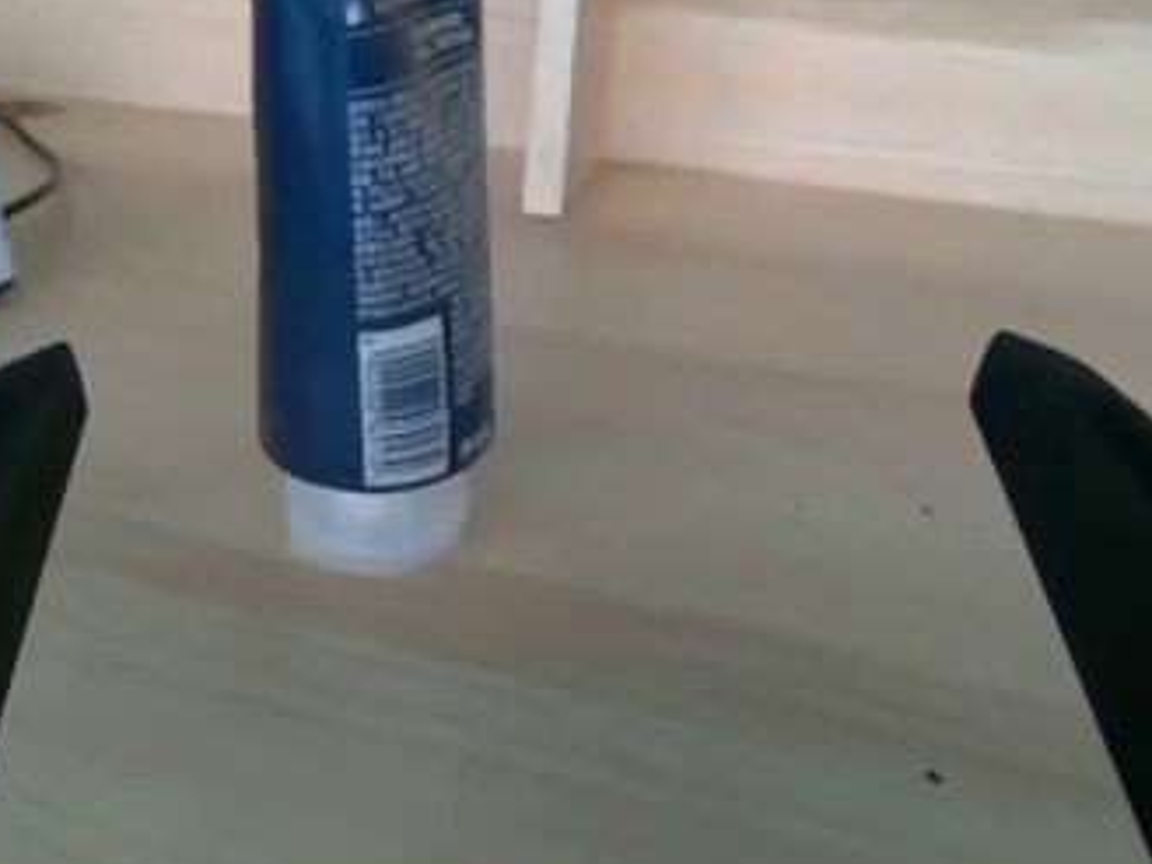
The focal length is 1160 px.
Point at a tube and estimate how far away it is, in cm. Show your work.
Pixel: (372, 180)
Edges: (257, 145), (485, 139)
Span in pixels = √((485 − 257)² + (145 − 139)²) = 228 px
Real span ≈ 4.7 cm
Depth = focal length × real span ÷ span in pixels = 1160 × 4.7 ÷ 228 = 23.9 cm
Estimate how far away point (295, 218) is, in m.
0.228
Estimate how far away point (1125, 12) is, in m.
0.456
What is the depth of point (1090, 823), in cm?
21.7
